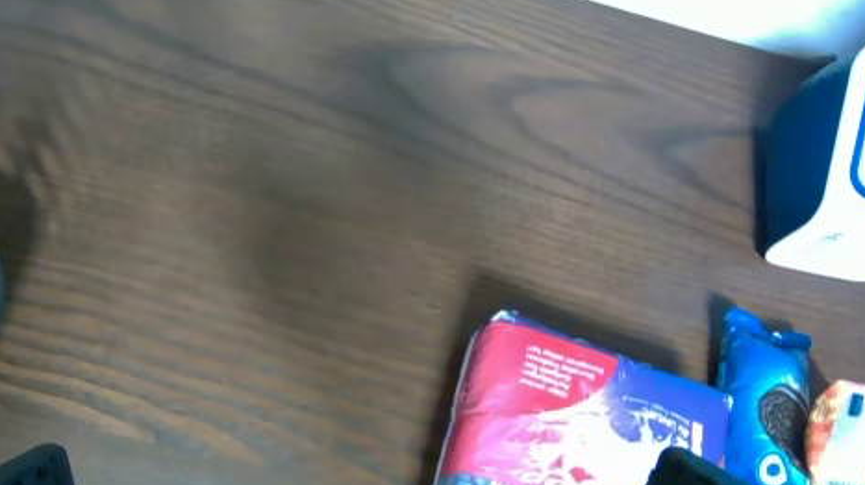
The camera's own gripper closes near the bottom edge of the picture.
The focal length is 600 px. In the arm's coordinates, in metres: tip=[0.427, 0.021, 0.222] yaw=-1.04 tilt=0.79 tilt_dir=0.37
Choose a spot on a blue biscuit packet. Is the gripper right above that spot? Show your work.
Blue biscuit packet: pixel (765, 356)
Where the gripper would land: (283, 469)
Gap right in the image ~ 0.265 m
Gap up in the image ~ 0.062 m
Image right, in the arm's axes = (cos(yaw), sin(yaw)) = (cos(-1.04), sin(-1.04)) = (0.506, -0.862)
Image up, in the arm's axes = (-sin(yaw), cos(yaw)) = (0.862, 0.506)
Move = gap right * image right + gap up * image up = 0.265 * (0.506, -0.862) + 0.062 * (0.862, 0.506) = (0.188, -0.197) m
Target = tip + move = (0.427, 0.021) + (0.188, -0.197) = (0.615, -0.176) m
Distance to move = sqrt(0.188**2 + (-0.197)**2) = 0.272 m
Lined up (within 0.02 m)? 0.272 >= 0.02, so no
